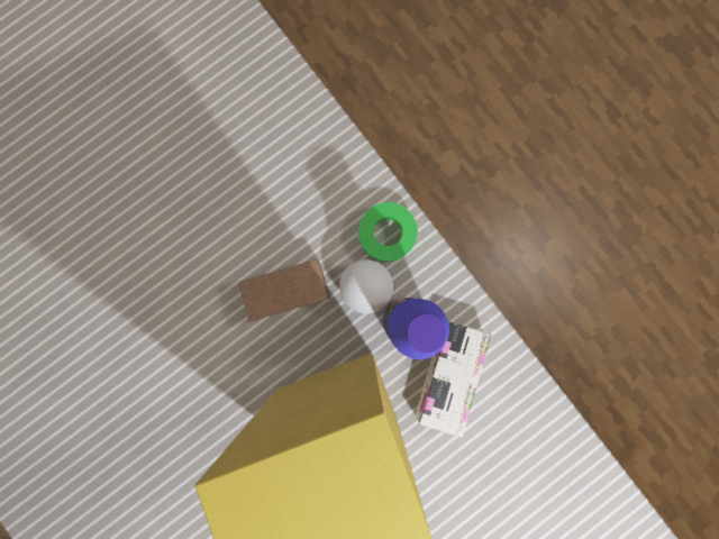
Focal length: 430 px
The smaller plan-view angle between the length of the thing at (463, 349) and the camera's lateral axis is 73 degrees.
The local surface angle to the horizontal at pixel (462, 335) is 0 degrees.
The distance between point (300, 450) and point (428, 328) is 6 inches.
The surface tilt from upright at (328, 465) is 90 degrees.
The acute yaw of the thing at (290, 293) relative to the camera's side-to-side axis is 16 degrees.
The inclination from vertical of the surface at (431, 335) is 90 degrees.
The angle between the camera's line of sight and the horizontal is 87 degrees.
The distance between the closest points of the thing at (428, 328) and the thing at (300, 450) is 1 inch.
